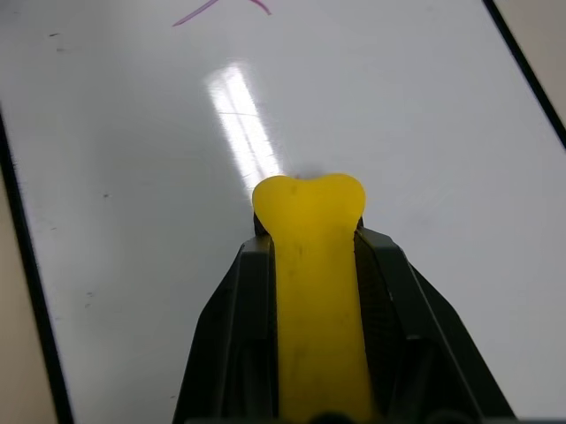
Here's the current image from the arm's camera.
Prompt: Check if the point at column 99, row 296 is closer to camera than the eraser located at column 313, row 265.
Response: no

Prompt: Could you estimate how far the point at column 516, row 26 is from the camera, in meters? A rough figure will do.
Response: Approximately 0.15 meters.

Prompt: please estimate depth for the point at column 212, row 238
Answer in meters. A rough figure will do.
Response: Approximately 0.12 meters.

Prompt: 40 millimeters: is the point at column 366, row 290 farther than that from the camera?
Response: yes

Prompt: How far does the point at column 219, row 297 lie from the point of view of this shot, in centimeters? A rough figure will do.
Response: 7 centimeters, roughly.

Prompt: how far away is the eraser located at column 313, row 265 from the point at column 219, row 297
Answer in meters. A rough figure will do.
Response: Roughly 0.03 meters in a straight line.

